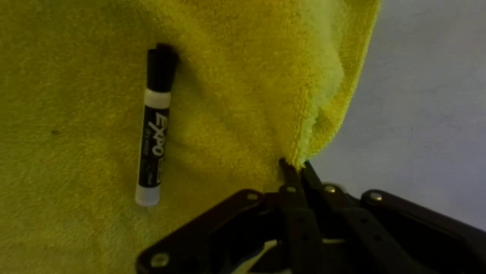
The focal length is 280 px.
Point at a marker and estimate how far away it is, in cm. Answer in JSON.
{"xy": [162, 59], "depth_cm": 15.9}
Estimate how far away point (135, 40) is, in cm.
17.3
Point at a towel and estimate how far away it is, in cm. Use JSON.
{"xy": [272, 53], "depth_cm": 15.7}
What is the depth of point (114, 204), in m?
0.205
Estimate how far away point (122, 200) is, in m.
0.205
